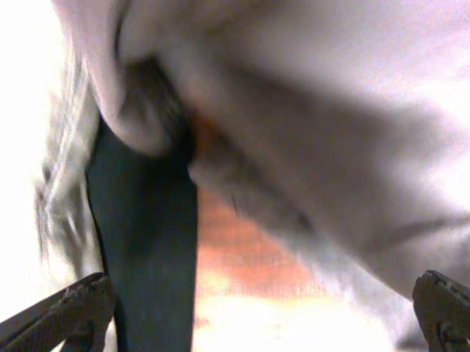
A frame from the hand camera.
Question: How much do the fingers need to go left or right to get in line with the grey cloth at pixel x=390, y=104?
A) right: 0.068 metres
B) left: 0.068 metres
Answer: A

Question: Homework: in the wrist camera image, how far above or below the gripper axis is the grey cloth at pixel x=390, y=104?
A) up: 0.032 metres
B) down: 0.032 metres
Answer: A

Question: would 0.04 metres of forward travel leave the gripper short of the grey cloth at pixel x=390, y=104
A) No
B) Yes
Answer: B

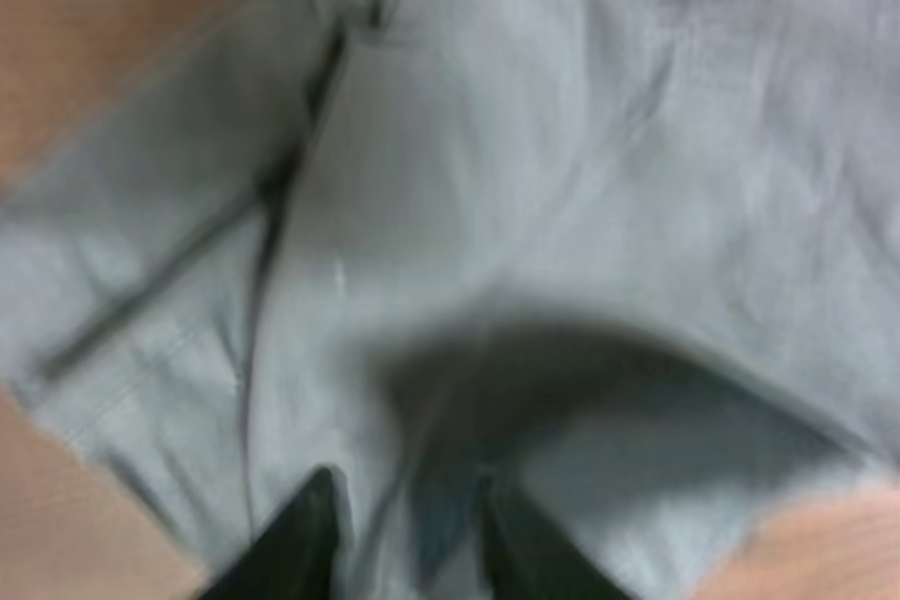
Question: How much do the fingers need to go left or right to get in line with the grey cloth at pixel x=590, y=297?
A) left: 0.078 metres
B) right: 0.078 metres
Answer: B

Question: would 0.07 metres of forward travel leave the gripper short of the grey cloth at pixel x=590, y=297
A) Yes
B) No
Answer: A

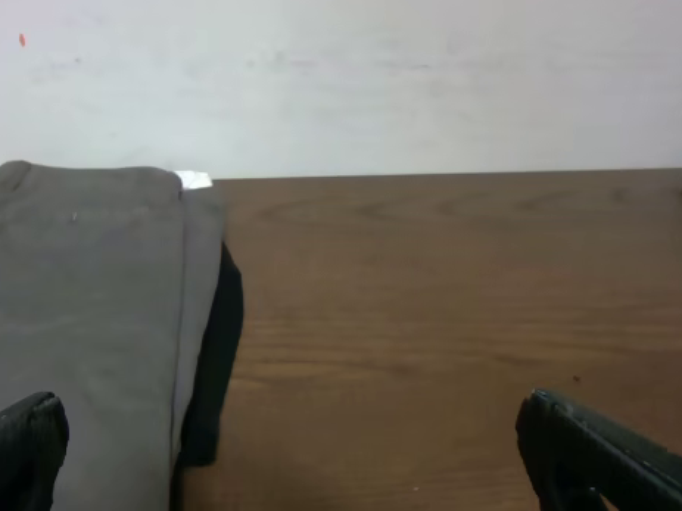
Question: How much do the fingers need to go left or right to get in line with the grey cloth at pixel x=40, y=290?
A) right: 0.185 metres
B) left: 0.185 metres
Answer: B

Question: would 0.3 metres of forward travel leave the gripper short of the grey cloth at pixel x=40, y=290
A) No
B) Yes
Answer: A

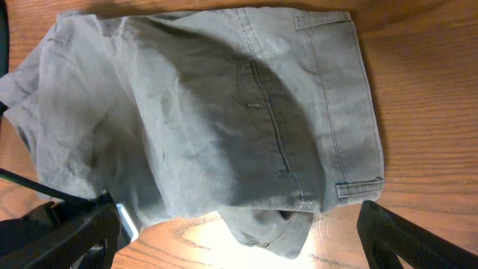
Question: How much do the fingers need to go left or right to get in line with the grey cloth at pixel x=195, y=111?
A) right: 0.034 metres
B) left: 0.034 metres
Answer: B

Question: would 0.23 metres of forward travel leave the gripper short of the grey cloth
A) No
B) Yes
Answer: A

